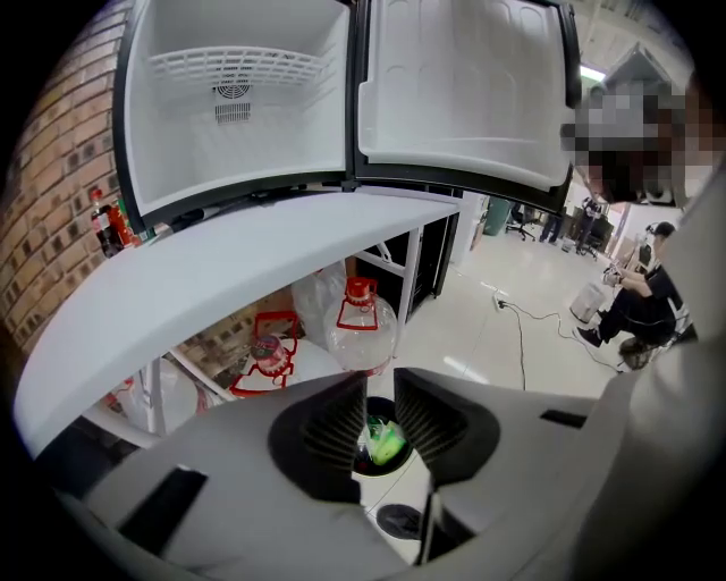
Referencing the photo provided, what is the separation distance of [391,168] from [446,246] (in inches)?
26.11

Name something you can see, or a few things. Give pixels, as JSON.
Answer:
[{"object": "open fridge", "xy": [236, 104]}, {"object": "white table", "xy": [214, 277]}]

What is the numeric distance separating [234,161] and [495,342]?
1.10 m

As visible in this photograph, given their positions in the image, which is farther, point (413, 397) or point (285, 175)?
point (285, 175)

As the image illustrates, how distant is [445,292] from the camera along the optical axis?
3.237 ft

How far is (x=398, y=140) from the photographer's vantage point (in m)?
0.25

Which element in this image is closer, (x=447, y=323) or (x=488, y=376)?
(x=488, y=376)

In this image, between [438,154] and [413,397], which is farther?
[438,154]

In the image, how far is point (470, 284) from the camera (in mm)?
1058

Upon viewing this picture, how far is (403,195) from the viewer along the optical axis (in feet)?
1.00

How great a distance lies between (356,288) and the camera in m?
0.45

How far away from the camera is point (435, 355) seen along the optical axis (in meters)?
0.68

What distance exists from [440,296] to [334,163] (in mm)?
858

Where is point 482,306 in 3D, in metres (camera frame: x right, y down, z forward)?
(0.640, 0.126, 0.908)

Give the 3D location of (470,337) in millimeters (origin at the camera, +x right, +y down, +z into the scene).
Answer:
(468, 254, 752)

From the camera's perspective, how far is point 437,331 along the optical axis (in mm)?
770

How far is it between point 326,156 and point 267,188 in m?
0.16

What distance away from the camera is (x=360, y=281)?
17.91 inches
